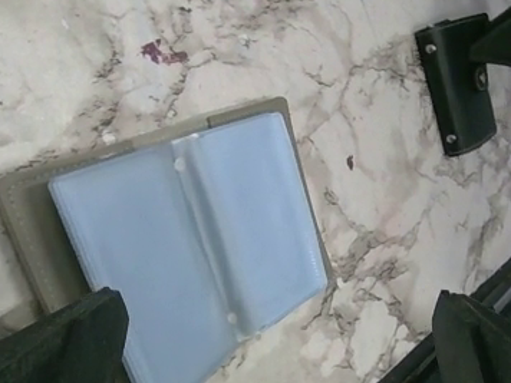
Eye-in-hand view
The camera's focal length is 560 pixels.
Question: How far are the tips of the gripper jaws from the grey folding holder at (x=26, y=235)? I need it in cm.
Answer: 9.5 cm

